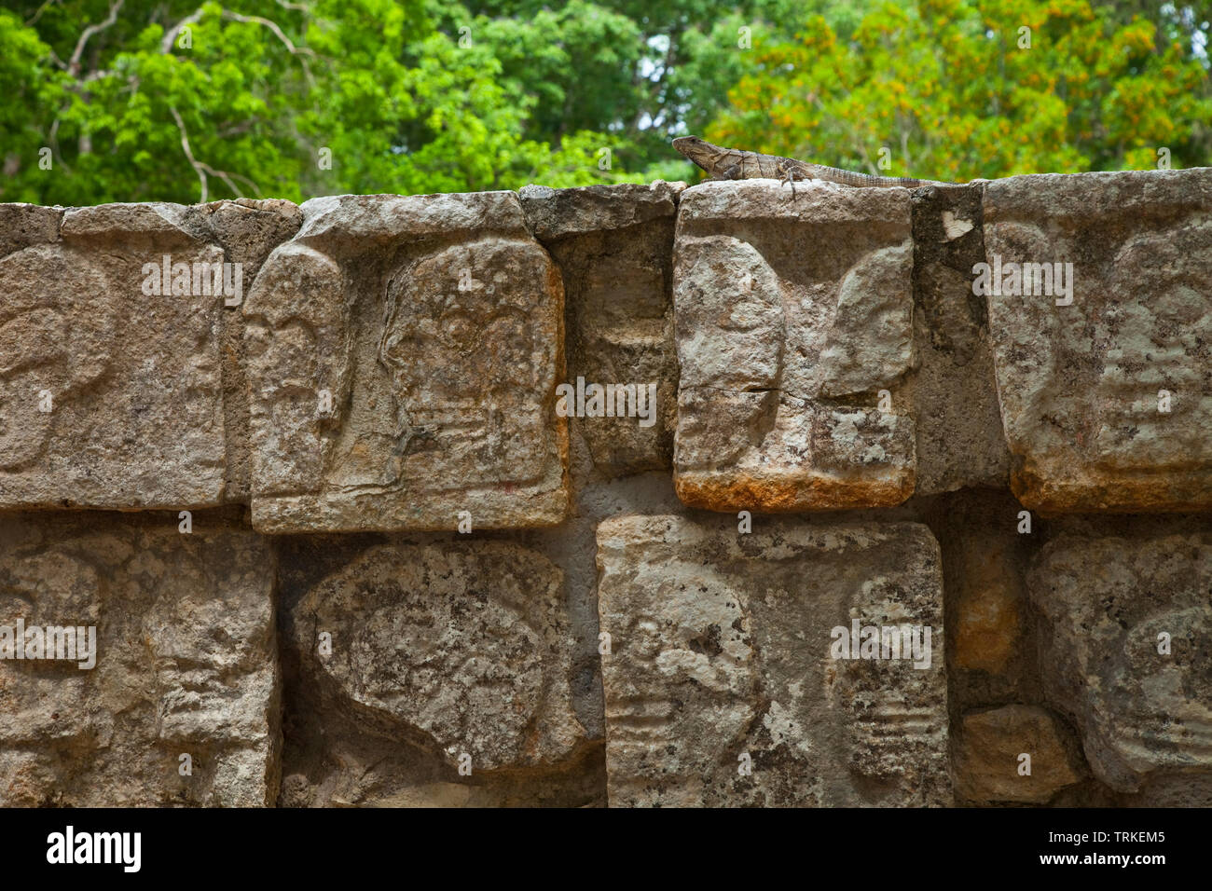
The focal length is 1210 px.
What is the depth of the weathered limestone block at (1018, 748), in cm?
286.1
